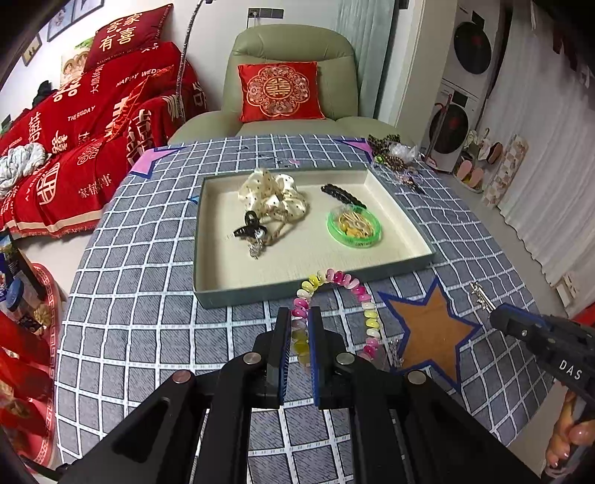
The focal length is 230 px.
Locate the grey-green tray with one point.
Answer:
[298,289]

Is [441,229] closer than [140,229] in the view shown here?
No

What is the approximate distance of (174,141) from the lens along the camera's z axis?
2.195 ft

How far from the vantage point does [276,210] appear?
29.8 centimetres

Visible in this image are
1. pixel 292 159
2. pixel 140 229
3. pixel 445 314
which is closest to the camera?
pixel 445 314

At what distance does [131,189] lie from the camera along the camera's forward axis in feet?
1.16

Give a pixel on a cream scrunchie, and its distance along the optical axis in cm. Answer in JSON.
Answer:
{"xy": [275, 194], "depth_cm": 31.6}

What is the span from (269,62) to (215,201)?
1.15 meters

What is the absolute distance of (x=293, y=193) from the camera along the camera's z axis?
12.62 inches

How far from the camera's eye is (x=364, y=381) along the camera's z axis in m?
0.07

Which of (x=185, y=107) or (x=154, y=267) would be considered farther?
(x=185, y=107)

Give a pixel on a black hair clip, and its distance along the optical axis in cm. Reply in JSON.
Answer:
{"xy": [342, 196], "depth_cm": 36.3}

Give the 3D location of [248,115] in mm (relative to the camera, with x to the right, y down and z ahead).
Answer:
(-245, -666, 935)

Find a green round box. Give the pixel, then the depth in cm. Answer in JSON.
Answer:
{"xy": [353, 227], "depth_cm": 31.3}

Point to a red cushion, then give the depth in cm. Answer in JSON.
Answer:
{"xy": [279, 91], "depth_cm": 90.5}

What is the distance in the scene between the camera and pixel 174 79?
812 mm

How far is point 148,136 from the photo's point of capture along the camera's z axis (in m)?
0.72

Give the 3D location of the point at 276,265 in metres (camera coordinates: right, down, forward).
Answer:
(-0.028, 0.012, 0.269)

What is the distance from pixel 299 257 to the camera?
0.28 m

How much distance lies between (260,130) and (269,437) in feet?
3.29

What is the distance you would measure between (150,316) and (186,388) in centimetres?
19.4

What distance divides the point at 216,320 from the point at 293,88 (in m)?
1.13
